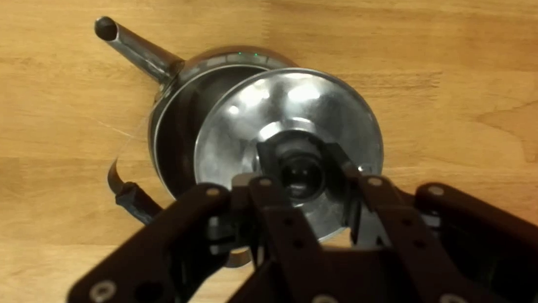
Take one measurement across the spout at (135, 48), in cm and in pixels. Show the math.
Physical span ~ 1.5 cm
Edge pixels: (129, 60), (142, 37)
Apparent span = sqrt((142 - 129)**2 + (60 - 37)**2) = 26 px
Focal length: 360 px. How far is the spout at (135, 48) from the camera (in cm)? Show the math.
Depth = focal length * physical span / apparent span = 360 * 1.5 / 26 = 20.8 cm
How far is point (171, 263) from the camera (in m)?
0.09
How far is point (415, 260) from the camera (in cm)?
8.3
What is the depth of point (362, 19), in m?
0.25
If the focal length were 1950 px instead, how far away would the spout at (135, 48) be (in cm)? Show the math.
Depth = focal length * physical span / apparent span = 1950 * 1.5 / 26 = 112.5 cm
